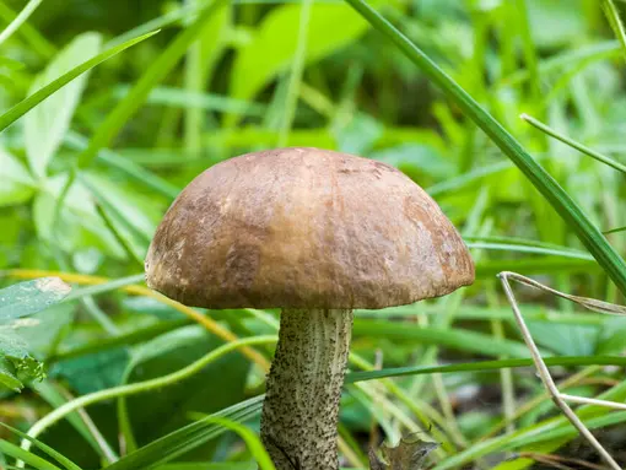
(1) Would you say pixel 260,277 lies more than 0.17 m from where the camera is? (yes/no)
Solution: yes
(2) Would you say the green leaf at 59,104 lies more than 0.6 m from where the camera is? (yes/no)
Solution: no
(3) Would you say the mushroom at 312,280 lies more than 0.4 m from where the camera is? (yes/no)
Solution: no
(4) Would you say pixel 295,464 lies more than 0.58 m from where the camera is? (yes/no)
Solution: no
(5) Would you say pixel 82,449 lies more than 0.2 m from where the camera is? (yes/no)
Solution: yes
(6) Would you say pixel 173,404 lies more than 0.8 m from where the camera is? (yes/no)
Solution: no
